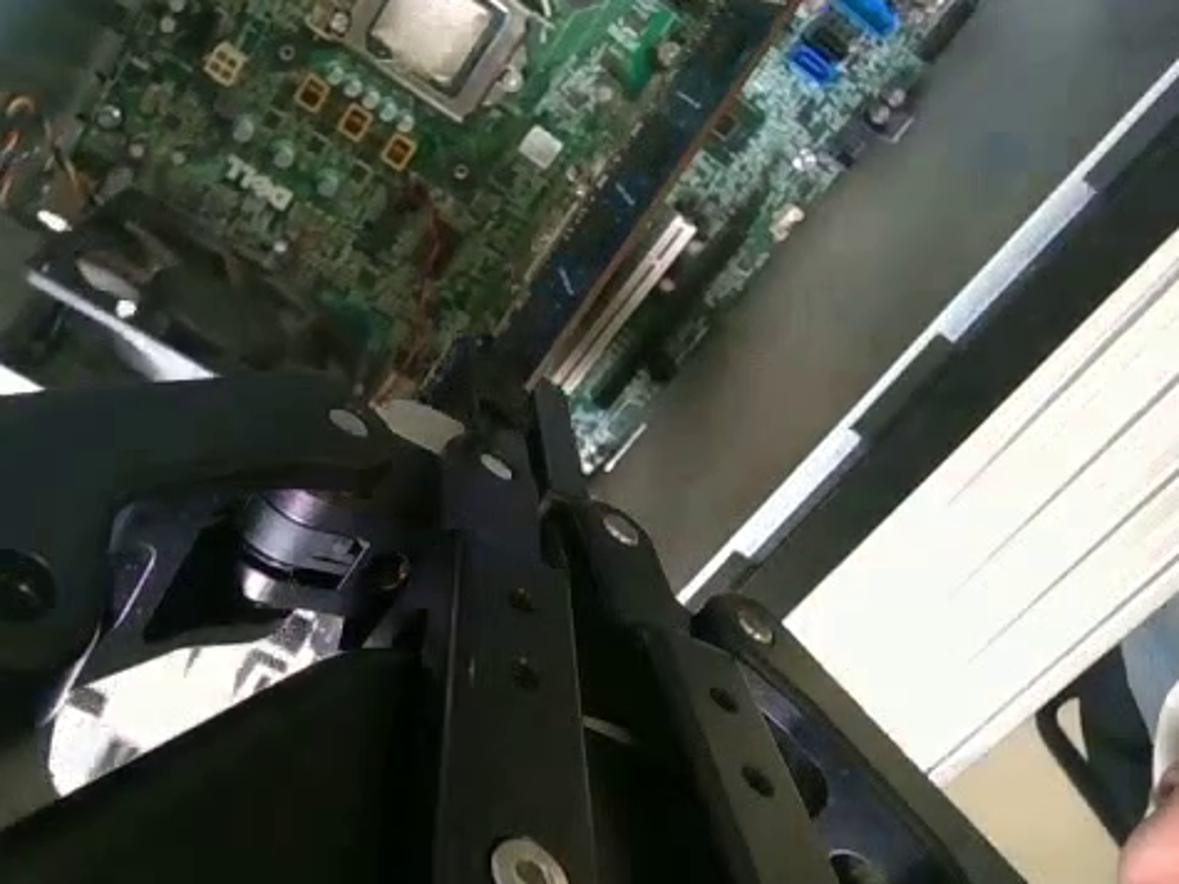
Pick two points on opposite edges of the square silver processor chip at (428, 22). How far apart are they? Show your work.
True size ≈ 3.5 cm
Edge pixels: (390, 0), (478, 51)
Size in pixels = √((478 - 390)² + (51 - 0)²) = 102 px
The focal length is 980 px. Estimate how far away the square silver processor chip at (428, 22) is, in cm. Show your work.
Distance = focal length × true size / size in pixels = 980 × 3.5 / 102 = 33.6 cm
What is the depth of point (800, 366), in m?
0.334
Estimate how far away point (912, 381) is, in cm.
24.7
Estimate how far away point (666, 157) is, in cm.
15.7
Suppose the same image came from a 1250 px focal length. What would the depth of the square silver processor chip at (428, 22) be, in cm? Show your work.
Distance = focal length × true size / size in pixels = 1250 × 3.5 / 102 = 42.9 cm
